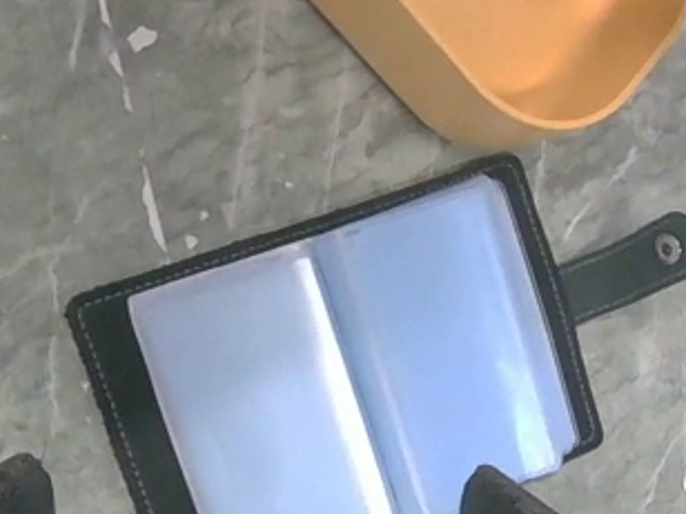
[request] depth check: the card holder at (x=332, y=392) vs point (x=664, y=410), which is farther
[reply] The farther one is point (x=664, y=410).
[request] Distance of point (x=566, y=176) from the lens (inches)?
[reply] It's 13.4 in away.
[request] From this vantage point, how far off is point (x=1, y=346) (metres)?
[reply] Estimated at 0.258 m.
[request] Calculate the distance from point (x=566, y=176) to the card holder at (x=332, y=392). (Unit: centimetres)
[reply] About 11.9 cm, straight-line.
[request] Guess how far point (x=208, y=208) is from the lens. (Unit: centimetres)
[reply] I'd estimate 28.7 cm.
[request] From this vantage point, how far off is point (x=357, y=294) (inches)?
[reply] Looks like 11.5 in.
